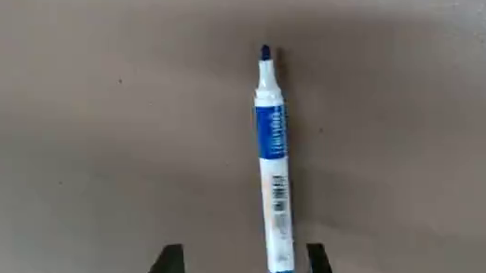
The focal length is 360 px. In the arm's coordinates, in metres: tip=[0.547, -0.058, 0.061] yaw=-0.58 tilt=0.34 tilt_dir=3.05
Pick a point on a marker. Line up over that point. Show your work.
Marker: at (272, 167)
Where the gripper would land: (276, 208)
Error right in the picture ≈ -0.001 m
Error up in the picture ≈ 0.024 m
Picture right, in the arm's axes = (cos(yaw), sin(yaw)) = (cos(-0.58), sin(-0.58)) = (0.836, -0.548)
Picture up, in the arm's axes = (-sin(yaw), cos(yaw)) = (0.548, 0.836)
Move = error right × picture right + error up × picture up = -0.001 × (0.836, -0.548) + 0.024 × (0.548, 0.836) = (0.012, 0.021) m
Target = tip + move = (0.547, -0.058) + (0.012, 0.021) = (0.559, -0.037) m
Length of the move = √(0.012² + 0.021²) = 0.024 m
Already lined up (within 0.02 m)? 0.024 ≥ 0.02, so no
